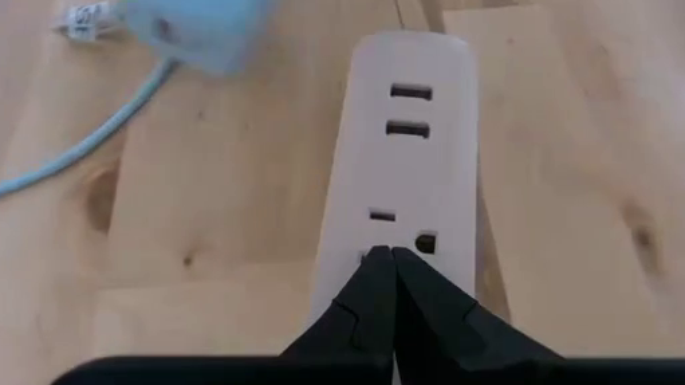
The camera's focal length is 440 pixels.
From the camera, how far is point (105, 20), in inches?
7.3 inches
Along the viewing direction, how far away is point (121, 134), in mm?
167 millimeters
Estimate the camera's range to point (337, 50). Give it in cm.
18.1 centimeters
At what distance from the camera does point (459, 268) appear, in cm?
13.4 centimeters
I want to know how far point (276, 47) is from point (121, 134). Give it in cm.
7.0 centimeters
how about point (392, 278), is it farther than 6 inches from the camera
No
